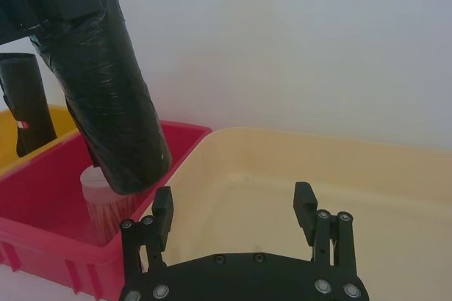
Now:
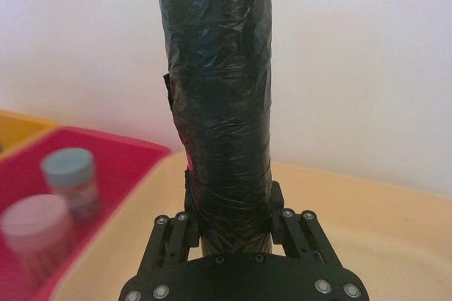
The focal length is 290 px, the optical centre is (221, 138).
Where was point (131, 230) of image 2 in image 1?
[185, 192]
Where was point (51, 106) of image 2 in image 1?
hidden
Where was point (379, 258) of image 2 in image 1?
[412, 220]
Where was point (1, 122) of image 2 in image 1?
[56, 114]
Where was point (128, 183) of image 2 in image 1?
[172, 164]
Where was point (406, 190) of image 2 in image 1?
[433, 154]
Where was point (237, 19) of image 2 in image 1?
moved
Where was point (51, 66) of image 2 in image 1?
hidden
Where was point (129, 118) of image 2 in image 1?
[170, 106]
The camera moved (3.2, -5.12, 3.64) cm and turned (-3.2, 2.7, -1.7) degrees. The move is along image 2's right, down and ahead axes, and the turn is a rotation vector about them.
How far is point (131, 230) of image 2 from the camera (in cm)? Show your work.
Match in image 1: (185, 192)
Lens distortion: small
With the camera's turn undone = (185, 192) rotated by (3.2, -2.7, 1.7) degrees = (170, 174)
Disparity in y = 174 - 230 = -56 px
Pixels from centre = 174 - 138 = 36 px
Depth = (focal length * move down - pixels from centre * move ahead) / disparity = (290 * (-5.12) - 36 * 3.64) / (-56) = (-1484.8 - 131.04) / (-56) = -1615.84 / (-56) = 28.9 cm
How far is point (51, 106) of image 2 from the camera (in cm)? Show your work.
Match in image 1: hidden, so can't triangulate
Depth ≈ 45.6 cm
